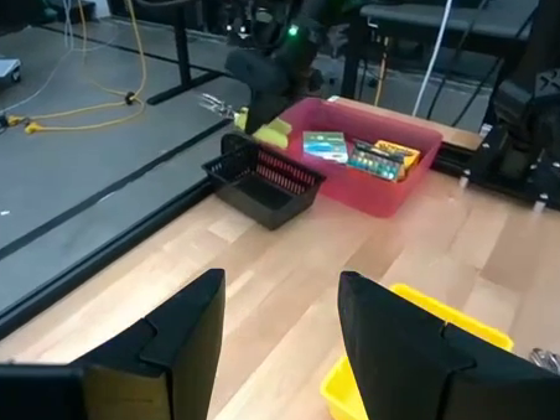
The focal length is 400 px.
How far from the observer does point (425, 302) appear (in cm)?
41.6

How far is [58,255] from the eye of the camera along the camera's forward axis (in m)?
1.673

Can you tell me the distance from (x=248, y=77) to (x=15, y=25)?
4.839m

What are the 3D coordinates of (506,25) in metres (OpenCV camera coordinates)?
(0.472, -0.388, 0.892)

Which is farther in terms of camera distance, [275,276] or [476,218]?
[476,218]

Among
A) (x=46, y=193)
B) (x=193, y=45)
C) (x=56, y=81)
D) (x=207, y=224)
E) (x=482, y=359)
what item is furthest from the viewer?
(x=193, y=45)

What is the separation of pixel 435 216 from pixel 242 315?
332mm

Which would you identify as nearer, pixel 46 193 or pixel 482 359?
pixel 482 359

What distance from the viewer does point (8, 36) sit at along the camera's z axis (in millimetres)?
4181

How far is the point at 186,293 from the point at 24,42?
202.32 inches

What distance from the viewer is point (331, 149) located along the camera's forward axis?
2.274 ft

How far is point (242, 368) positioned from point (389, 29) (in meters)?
0.921

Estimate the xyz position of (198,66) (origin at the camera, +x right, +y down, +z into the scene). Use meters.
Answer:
(-0.739, -1.294, 3.578)

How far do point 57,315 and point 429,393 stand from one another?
47.7 cm

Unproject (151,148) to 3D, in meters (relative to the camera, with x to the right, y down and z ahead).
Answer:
(-0.803, -0.386, 2.444)

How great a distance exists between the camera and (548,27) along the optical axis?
527 millimetres

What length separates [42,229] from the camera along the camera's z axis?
5.921 ft

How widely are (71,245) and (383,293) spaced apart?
1.905m

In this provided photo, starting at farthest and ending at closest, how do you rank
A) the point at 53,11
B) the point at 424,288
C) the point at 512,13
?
the point at 53,11 → the point at 512,13 → the point at 424,288

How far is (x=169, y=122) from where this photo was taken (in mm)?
2735

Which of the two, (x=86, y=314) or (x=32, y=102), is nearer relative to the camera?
(x=86, y=314)

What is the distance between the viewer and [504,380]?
56 millimetres

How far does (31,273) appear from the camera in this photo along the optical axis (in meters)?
1.582
